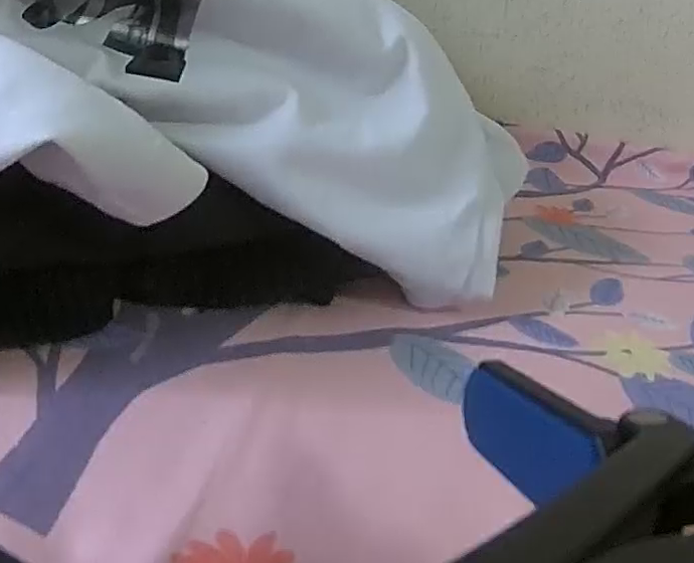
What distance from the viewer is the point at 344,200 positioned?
0.263 meters

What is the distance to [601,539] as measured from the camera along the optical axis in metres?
0.075

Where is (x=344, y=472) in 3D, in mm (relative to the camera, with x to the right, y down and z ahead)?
(0, 53, 204)

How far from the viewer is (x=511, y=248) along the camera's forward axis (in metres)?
0.340

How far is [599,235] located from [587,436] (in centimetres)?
27.6

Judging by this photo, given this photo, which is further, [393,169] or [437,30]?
[437,30]

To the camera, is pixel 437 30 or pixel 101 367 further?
pixel 437 30

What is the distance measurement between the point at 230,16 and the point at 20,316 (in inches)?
5.01

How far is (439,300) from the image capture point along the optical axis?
0.280m

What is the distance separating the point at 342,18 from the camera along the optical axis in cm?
28.2

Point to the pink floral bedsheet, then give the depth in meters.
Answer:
(321, 471), 0.204 meters

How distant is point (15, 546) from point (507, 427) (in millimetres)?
119

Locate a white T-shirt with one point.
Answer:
(120, 88)

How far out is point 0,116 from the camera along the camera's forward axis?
0.611 ft

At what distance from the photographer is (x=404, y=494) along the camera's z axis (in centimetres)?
19.9

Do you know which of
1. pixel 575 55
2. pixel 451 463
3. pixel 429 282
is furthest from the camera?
pixel 575 55

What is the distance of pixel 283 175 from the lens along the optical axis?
0.250 m

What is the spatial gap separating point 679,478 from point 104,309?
0.198 metres

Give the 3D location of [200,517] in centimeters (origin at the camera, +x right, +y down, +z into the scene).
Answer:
(-3.6, 6.1, 18.2)
